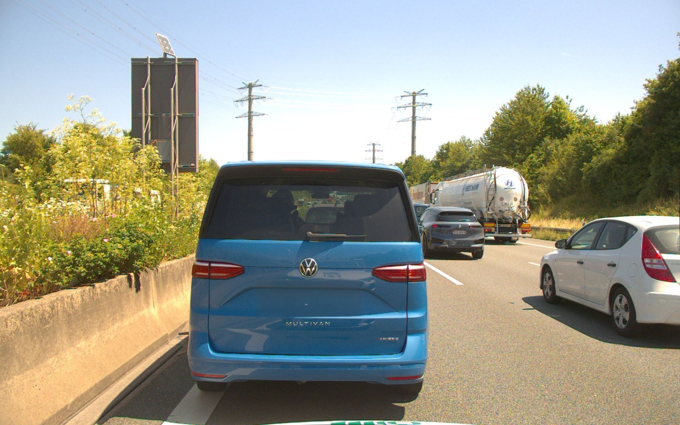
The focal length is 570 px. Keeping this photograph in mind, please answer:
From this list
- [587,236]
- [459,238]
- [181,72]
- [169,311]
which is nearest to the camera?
[169,311]

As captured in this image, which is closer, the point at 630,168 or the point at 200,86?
the point at 200,86

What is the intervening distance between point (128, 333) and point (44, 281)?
1.37 metres

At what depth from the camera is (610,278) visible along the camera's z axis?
25.2ft

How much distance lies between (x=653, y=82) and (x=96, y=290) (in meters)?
41.7

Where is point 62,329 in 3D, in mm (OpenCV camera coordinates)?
(-2225, 897, 4487)

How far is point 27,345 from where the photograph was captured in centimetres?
398

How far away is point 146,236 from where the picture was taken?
640 cm

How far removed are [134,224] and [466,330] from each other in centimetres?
422

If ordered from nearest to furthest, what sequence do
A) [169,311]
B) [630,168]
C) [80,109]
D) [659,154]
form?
[80,109] → [169,311] → [659,154] → [630,168]

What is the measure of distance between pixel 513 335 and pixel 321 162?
3.83m

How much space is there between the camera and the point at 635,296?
7097mm

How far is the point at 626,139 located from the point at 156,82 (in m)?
37.6

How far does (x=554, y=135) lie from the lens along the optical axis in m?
64.0

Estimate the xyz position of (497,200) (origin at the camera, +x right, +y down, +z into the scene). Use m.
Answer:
(7.67, -0.43, 28.81)

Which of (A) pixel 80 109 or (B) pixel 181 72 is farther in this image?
(B) pixel 181 72

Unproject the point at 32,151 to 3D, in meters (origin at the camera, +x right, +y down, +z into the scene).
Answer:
(-31.44, -5.53, 57.31)

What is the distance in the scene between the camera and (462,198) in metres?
33.8

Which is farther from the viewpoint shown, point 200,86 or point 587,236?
point 200,86

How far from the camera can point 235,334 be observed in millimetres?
4072

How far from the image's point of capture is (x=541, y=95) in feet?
218

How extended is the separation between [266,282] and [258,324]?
0.29 metres

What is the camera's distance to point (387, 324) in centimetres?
410
